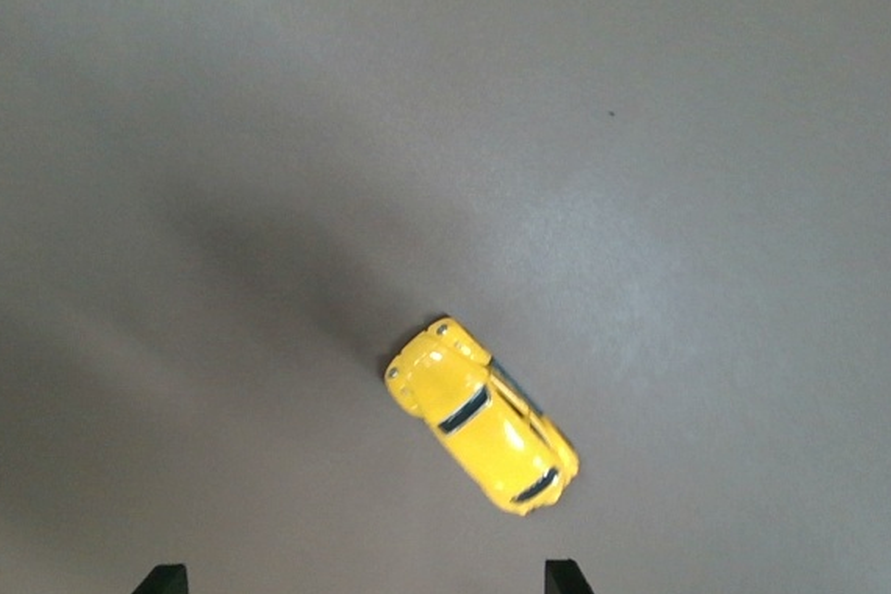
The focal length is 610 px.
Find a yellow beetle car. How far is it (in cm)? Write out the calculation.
Pixel: (444, 379)
Opposite edges: (410, 343), (558, 498)
Size in the image = √((558 − 410)² + (498 − 343)²) = 214 px
Actual size ≈ 10.3 cm
Distance = focal length × actual size ÷ size in the image = 610 × 10.3 ÷ 214 = 29.4 cm
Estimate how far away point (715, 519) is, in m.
0.309
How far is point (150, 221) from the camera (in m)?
0.298
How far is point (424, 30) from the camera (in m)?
0.272
